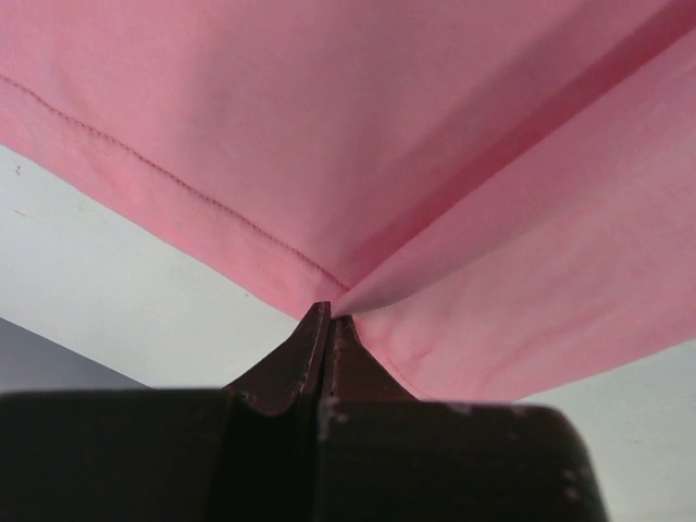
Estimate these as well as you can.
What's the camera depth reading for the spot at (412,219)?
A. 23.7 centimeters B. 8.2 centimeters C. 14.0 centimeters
C.
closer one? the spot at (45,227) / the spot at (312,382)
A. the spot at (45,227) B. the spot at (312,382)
B.
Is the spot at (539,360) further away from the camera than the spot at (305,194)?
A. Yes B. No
A.
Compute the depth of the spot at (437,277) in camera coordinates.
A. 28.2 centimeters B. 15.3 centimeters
B.
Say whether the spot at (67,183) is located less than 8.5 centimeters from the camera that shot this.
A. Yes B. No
B.
